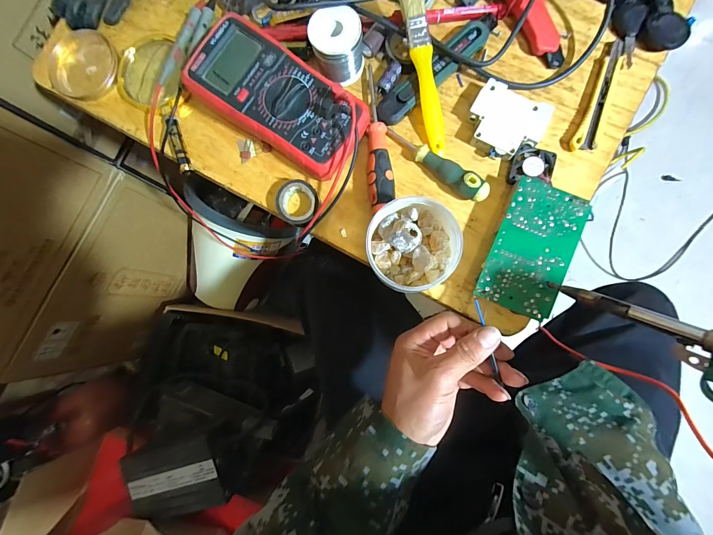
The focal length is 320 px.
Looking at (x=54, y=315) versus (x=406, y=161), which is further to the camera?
(x=54, y=315)

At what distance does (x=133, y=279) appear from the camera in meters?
0.644

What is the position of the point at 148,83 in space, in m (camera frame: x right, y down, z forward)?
(-0.248, -0.220, 0.384)

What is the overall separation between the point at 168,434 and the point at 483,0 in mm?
775

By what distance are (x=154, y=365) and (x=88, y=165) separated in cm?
40.6

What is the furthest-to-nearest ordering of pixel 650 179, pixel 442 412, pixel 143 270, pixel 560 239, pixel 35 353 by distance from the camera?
pixel 650 179 → pixel 143 270 → pixel 35 353 → pixel 560 239 → pixel 442 412

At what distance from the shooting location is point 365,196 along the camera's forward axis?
34.8 centimetres

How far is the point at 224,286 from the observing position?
722mm

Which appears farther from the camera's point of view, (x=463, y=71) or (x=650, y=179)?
(x=650, y=179)

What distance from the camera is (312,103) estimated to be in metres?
0.322

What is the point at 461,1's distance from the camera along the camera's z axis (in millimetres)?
350

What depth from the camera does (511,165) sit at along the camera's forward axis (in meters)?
0.334

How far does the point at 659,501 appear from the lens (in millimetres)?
347

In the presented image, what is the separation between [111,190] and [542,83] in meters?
0.625

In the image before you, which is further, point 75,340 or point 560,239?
point 75,340

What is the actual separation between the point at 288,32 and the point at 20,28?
38.0cm

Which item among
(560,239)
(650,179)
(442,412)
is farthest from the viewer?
(650,179)

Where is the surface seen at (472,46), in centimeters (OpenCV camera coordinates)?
(12.5, -23.8, 34.6)

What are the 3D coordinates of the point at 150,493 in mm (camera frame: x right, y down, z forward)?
(-329, 361, 514)

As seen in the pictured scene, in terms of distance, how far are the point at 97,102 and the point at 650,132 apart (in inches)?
46.39

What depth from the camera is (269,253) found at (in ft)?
2.262

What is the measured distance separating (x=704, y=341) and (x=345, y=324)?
1.119 ft

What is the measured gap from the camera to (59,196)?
462mm
